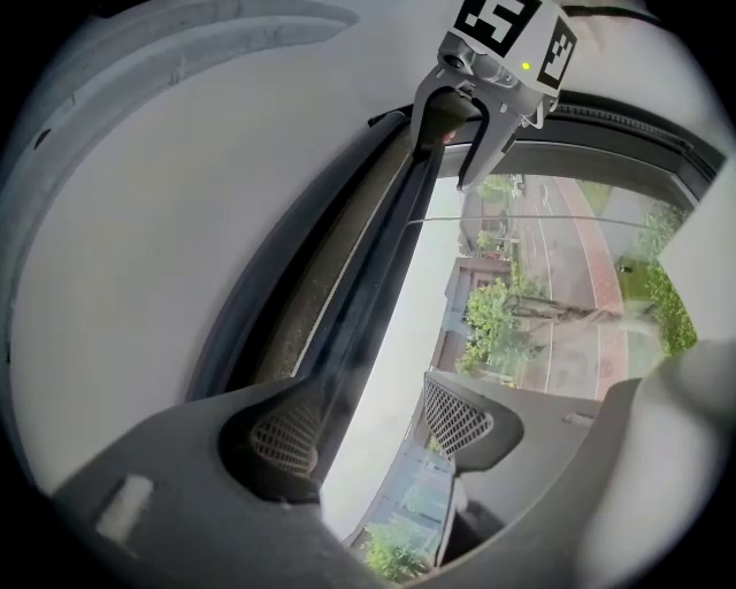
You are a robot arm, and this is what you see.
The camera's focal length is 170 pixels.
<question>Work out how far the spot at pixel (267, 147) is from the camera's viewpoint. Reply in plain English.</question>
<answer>It's roughly 206mm from the lens.</answer>
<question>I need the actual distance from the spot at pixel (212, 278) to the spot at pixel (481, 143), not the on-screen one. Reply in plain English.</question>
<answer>Looks like 338mm.</answer>
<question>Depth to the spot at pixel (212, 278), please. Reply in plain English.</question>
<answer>I'd say 184mm.</answer>
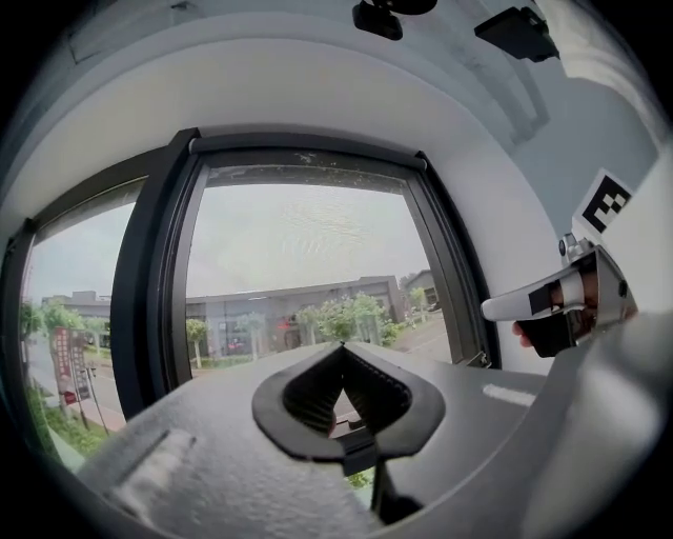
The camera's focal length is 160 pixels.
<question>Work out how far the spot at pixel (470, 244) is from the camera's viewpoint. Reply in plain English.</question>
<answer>It's roughly 447mm from the lens.</answer>
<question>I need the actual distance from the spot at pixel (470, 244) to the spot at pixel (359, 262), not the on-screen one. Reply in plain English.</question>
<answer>Looks like 398mm.</answer>
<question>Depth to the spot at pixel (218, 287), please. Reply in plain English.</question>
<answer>I'd say 310mm.</answer>
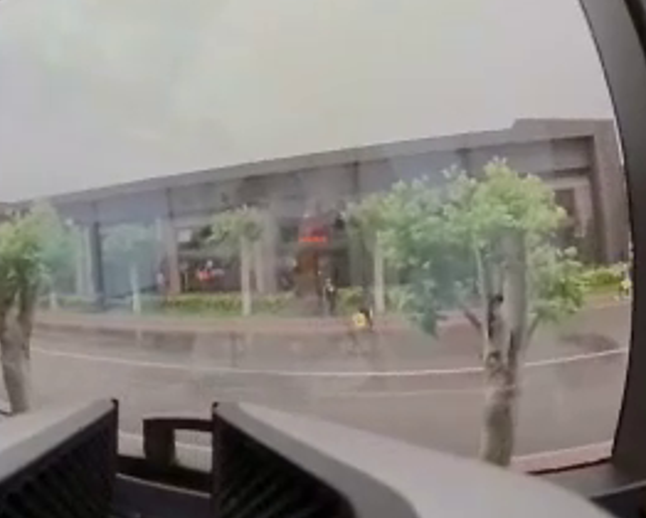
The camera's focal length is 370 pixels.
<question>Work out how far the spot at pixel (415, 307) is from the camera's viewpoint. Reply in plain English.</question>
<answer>It's roughly 290mm from the lens.</answer>
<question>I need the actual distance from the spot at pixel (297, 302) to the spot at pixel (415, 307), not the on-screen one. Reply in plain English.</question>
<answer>Looks like 87mm.</answer>
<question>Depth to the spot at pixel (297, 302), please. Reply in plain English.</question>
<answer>I'd say 292mm.</answer>
